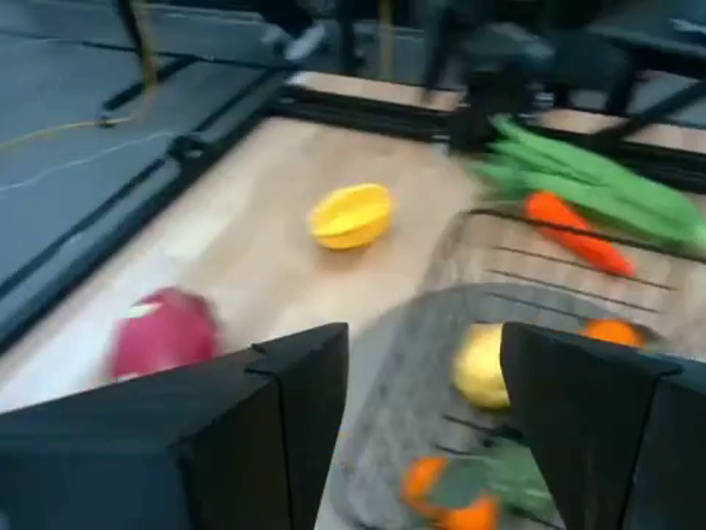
Input: Of point [346, 443] and point [69, 339], is the latter farther from the camera?
(1) No
(2) Yes
Output: (2) Yes
Input: Of point [546, 198] and point [411, 308], is the latter farther from the camera?
(1) No
(2) Yes
Output: (1) No
Input: Of point [647, 184] and point [627, 446], is the latter farther from the camera?
(1) Yes
(2) No
Output: (2) No
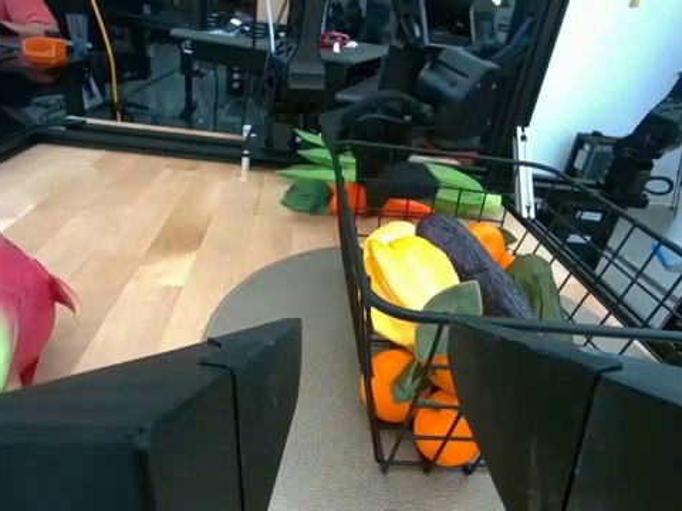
Input: Of point [348, 294] and point [149, 56], is the latter farther from the camera?
(1) No
(2) Yes
Output: (2) Yes
Input: Of point [435, 37] and point [240, 26], is the latter farther from the camera?
(1) Yes
(2) No
Output: (1) Yes
Input: Of point [159, 293] and point [337, 432], is the latter farther from the camera?
(1) Yes
(2) No
Output: (2) No
